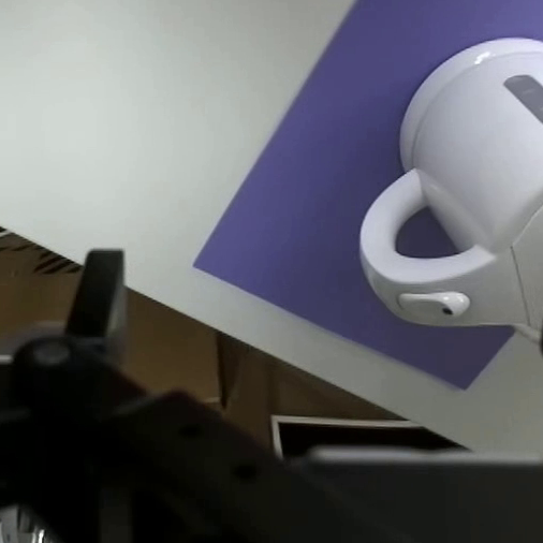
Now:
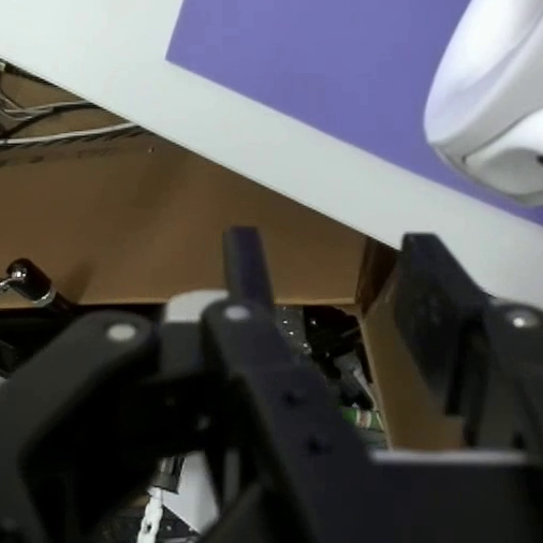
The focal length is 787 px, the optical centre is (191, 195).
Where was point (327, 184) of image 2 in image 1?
[281, 340]
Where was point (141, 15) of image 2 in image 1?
[179, 239]
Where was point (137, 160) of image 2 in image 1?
[5, 284]
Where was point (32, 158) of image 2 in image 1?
out of view
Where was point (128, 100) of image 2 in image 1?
[157, 288]
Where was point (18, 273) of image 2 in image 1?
out of view
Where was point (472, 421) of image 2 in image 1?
on the gripper
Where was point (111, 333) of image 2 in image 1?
on the gripper
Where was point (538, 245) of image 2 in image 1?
[397, 373]
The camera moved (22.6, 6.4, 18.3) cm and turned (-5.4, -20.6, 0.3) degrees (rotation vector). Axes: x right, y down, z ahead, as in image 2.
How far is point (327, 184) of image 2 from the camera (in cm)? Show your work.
Same point in image 1: (281, 340)
Lens distortion: small
Corrected for the turn = (281, 340) rotated by (5.4, 20.6, -0.3) degrees = (591, 274)
Parallax in x = 591 − 327 = 264 px
Pixels from centre = 591 − 191 = 400 px
Depth = (focal length × move right − pixels from centre × move ahead) / parallax = (787 × 22.6 − 400 × 18.3) / 264 = (17786.2 − 7320) / 264 = 10466.2 / 264 = 39.6 cm
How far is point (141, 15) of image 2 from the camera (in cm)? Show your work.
Same point in image 1: (179, 239)
Lens distortion: small
Corrected for the turn = (179, 239) rotated by (5.4, 20.6, -0.3) degrees = (473, 164)
Parallax in x = 473 − 141 = 332 px
Pixels from centre = 473 − 191 = 282 px
Depth = (focal length × move right − pixels from centre × move ahead) / parallax = (787 × 22.6 − 282 × 18.3) / 332 = (17786.2 − 5160.6) / 332 = 12625.6 / 332 = 38.0 cm
